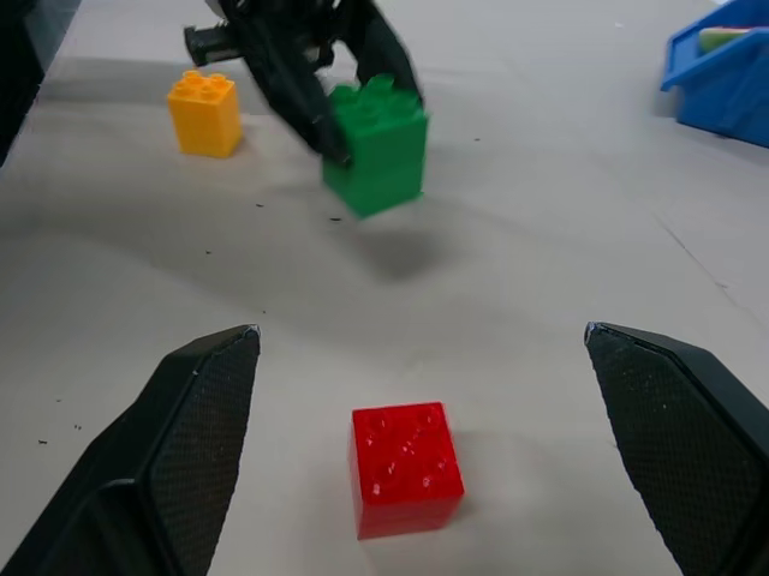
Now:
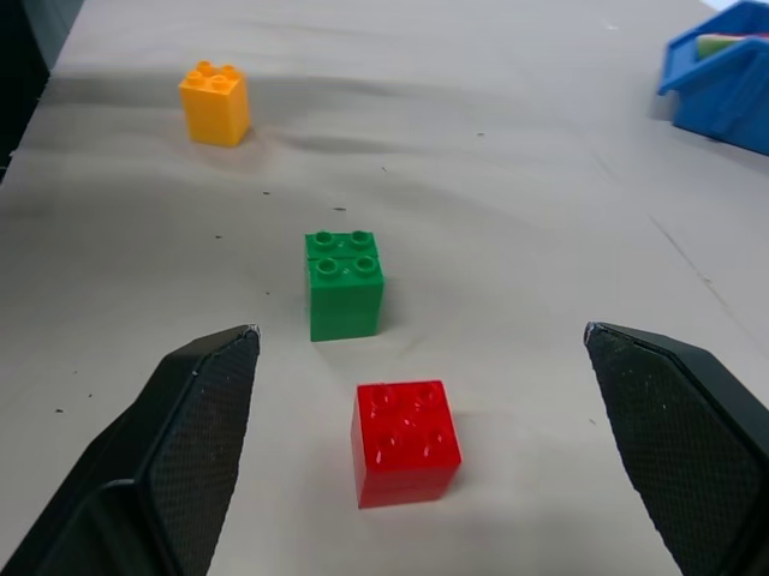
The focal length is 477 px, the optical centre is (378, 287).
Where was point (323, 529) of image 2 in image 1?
[319, 562]
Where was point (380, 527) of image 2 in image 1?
[379, 558]
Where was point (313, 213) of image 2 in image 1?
[307, 224]
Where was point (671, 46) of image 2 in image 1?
[673, 40]
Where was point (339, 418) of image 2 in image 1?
[335, 440]
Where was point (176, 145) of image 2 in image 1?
[166, 158]
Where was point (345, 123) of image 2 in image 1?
hidden
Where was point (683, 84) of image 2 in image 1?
[687, 79]
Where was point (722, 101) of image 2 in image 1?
[728, 96]
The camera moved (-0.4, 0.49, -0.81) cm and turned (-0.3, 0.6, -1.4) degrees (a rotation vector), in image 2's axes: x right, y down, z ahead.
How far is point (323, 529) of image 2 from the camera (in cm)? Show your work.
Same point in image 1: (319, 562)
Lens distortion: small
Without the rotation = (319, 562) rotated by (0.3, -0.6, 1.4) degrees = (307, 557)
Disparity in y = 557 - 529 = 28 px
Pixels from centre = 557 - 287 = 270 px
Depth = (focal length * move down - pixels from centre * move ahead) / disparity = (477 * 0.49 - 270 * (-0.81)) / 28 = (233.73 - (-218.7)) / 28 = 452.43 / 28 = 16.2 cm
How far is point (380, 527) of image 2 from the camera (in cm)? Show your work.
Same point in image 1: (379, 558)
Lens distortion: small
Without the rotation = (379, 558) rotated by (0.3, -0.6, 1.4) degrees = (367, 555)
Disparity in y = 555 - 527 = 28 px
Pixels from centre = 555 - 287 = 268 px
Depth = (focal length * move down - pixels from centre * move ahead) / disparity = (477 * 0.49 - 268 * (-0.81)) / 28 = (233.73 - (-217.08)) / 28 = 450.81 / 28 = 16.1 cm
